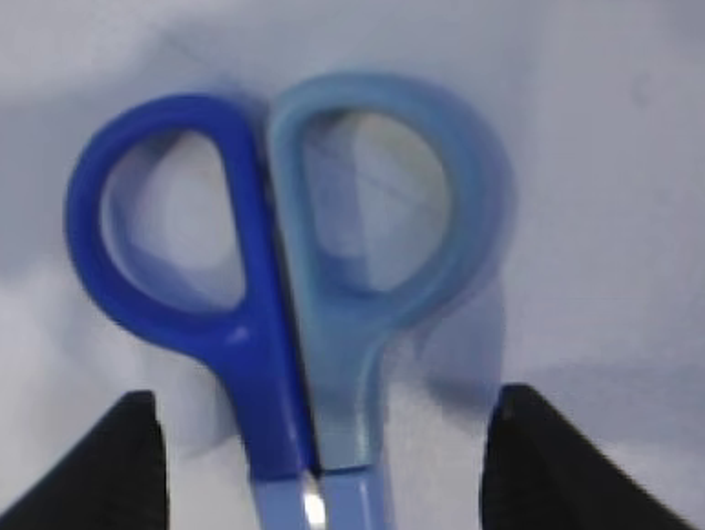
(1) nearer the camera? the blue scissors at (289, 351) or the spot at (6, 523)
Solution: The spot at (6, 523) is closest.
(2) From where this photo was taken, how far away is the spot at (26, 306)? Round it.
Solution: Roughly 13 centimetres from the viewpoint.
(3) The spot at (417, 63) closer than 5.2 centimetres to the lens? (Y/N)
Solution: N
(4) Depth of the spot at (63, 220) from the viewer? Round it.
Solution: Around 12 centimetres.
